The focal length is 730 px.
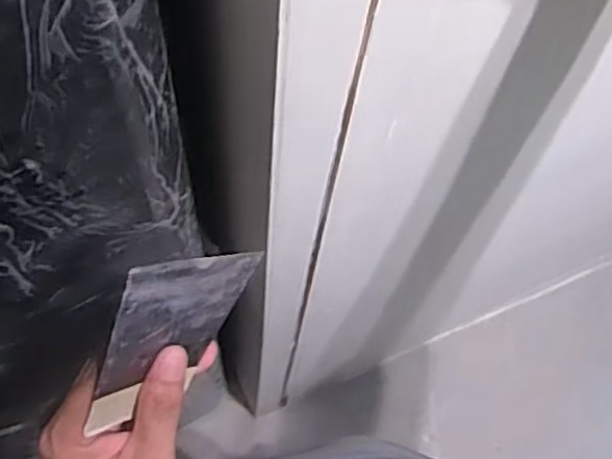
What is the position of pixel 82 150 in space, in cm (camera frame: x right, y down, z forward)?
(-13.7, -4.9, 43.5)

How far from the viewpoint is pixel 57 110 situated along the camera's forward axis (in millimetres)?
387

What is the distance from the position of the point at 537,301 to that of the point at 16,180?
1.551 meters

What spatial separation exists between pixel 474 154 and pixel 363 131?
0.606 feet

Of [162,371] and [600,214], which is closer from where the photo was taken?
[162,371]

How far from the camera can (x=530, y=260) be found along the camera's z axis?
1790mm

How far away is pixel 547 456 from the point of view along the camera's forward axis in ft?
5.513

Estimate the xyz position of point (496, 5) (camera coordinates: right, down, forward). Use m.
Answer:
(0.107, -0.127, 0.419)

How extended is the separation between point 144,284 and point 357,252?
0.450 m

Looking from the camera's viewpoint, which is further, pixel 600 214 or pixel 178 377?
pixel 600 214

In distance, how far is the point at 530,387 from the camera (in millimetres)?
1725

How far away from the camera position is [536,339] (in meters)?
1.757

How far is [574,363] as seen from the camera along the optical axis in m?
1.751

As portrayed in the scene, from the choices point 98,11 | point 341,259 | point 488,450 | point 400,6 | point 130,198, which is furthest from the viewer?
point 488,450

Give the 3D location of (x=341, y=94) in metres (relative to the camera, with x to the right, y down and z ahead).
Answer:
(0.021, -0.081, 0.435)

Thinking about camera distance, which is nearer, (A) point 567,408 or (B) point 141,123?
(B) point 141,123

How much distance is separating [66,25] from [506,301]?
1563 mm

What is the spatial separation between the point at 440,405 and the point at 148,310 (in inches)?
54.87

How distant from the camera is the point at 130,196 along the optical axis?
52.7 centimetres

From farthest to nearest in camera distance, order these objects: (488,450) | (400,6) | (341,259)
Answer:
1. (488,450)
2. (341,259)
3. (400,6)

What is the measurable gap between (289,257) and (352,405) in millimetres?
999

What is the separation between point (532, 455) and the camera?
167.4 cm

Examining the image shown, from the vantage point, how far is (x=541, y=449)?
168.6 cm
